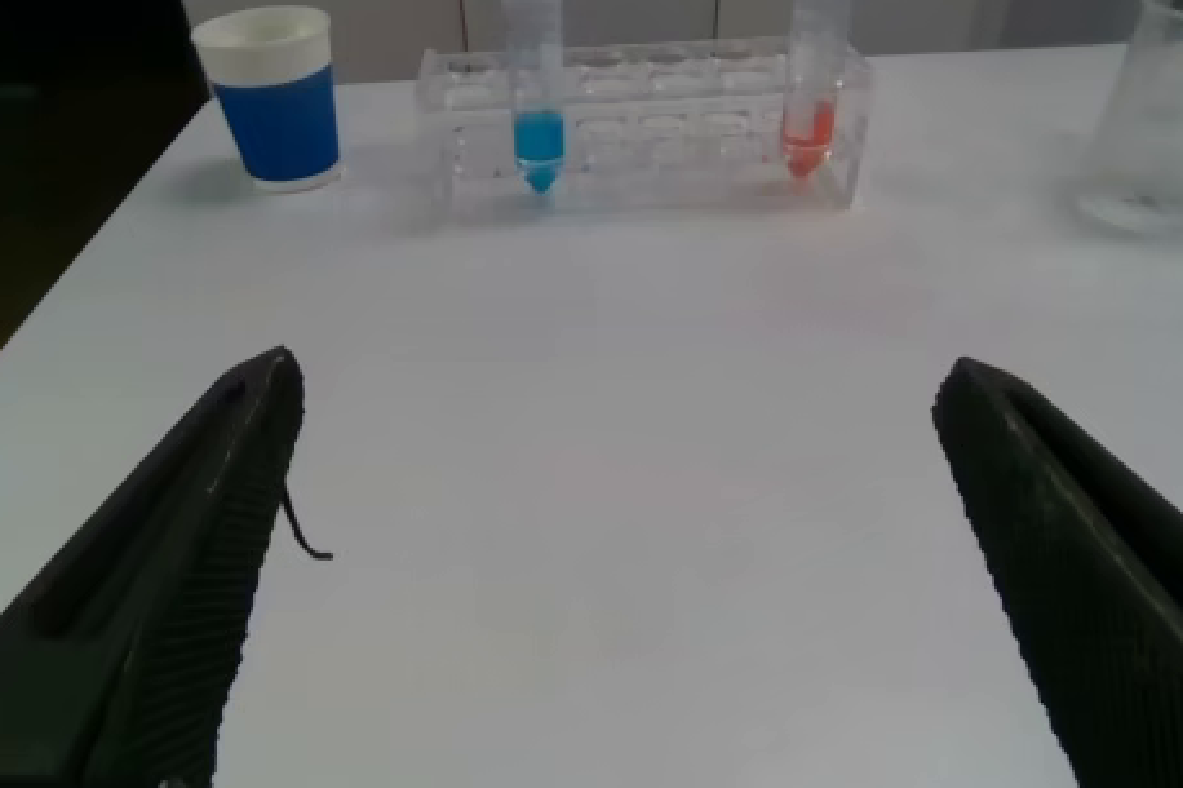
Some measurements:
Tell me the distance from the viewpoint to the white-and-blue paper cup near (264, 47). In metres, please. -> 0.452 m, roughly.
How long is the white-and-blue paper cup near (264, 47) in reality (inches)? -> My estimate is 4.2 in.
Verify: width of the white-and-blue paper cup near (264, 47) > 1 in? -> yep
